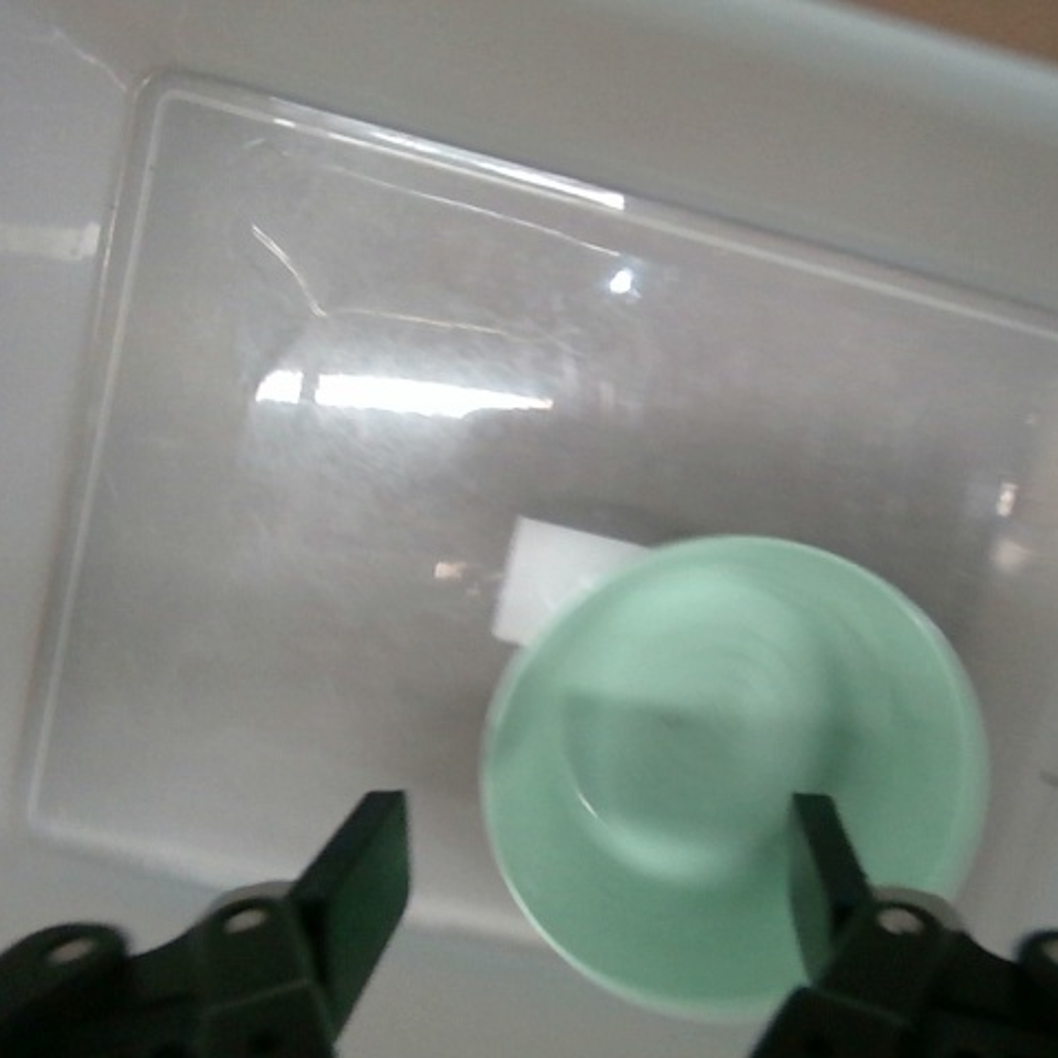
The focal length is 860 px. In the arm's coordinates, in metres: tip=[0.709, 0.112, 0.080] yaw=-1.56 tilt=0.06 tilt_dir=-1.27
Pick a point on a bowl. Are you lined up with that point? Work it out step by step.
Bowl: at (735, 774)
Going straight down, the gripper lands at: (599, 727)
Error right in the picture ≈ 0.041 m
Error up in the picture ≈ -0.016 m
Picture right, in the arm's axes = (cos(yaw), sin(yaw)) = (cos(-1.56), sin(-1.56)) = (0.011, -1.000)
Picture up, in the arm's axes = (-sin(yaw), cos(yaw)) = (1.000, 0.011)
Move = error right · picture right + error up · picture up = 0.041 · (0.011, -1.000) + (-0.016) · (1.000, 0.011) = (-0.016, -0.041) m
New position = tip + move = (0.709, 0.112) + (-0.016, -0.041) = (0.693, 0.071) m
Length of the move = √((-0.016)² + (-0.041)²) = 0.044 m
Lined up (within 0.02 m)? 0.044 ≥ 0.02, so no
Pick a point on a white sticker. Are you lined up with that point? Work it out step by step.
White sticker: at (556, 578)
Going straight down, the gripper lands at: (599, 727)
Error right in the picture ≈ -0.011 m
Error up in the picture ≈ 0.045 m
Picture right, in the arm's axes = (cos(yaw), sin(yaw)) = (cos(-1.56), sin(-1.56)) = (0.011, -1.000)
Picture up, in the arm's axes = (-sin(yaw), cos(yaw)) = (1.000, 0.011)
Move = error right · picture right + error up · picture up = -0.011 · (0.011, -1.000) + 0.045 · (1.000, 0.011) = (0.045, 0.011) m
New position = tip + move = (0.709, 0.112) + (0.045, 0.011) = (0.754, 0.123) m
Length of the move = √(0.045² + 0.011²) = 0.046 m
Lined up (within 0.02 m)? 0.046 ≥ 0.02, so no
